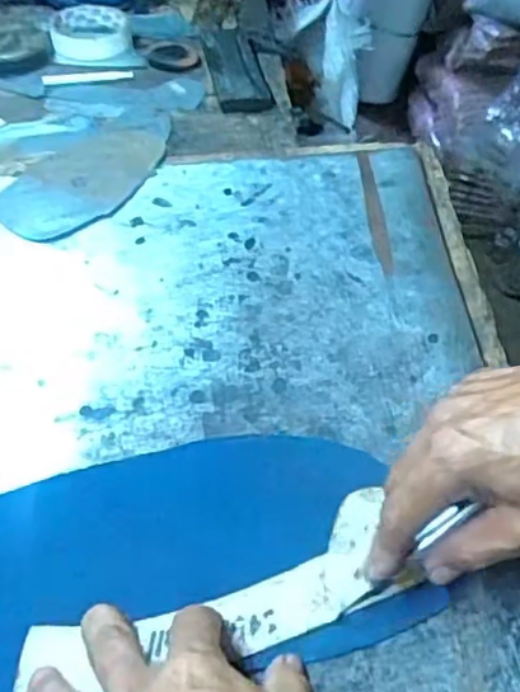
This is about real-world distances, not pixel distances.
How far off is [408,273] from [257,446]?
0.17m

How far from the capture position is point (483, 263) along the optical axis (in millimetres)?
1842

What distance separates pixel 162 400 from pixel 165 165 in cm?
23.2

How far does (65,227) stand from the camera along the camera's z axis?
0.57m

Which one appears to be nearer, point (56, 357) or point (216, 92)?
point (56, 357)

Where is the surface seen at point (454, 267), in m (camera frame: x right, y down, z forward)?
(0.145, -0.059, 0.536)

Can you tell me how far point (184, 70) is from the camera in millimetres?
769

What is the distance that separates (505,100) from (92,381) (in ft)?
4.96

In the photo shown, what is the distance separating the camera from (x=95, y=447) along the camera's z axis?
17.99 inches

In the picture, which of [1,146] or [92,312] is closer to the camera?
[92,312]

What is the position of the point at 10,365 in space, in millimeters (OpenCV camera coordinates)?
(-157, 10, 495)

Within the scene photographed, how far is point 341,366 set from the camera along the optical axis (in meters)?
0.48

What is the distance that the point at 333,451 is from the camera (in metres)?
0.45

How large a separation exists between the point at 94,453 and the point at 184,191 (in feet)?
0.78

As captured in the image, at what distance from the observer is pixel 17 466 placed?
45.0 cm

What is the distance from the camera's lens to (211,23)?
85.7 centimetres

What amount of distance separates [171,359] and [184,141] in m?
0.28

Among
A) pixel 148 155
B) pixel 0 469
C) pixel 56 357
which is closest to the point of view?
pixel 0 469

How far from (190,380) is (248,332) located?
0.05 metres

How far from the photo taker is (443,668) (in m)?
0.37

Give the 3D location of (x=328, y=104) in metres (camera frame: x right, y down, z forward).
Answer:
(0.109, -0.387, 1.139)

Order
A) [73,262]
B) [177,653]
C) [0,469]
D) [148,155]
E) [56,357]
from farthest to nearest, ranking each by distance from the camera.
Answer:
[148,155], [73,262], [56,357], [0,469], [177,653]

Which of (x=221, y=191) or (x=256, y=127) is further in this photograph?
(x=256, y=127)
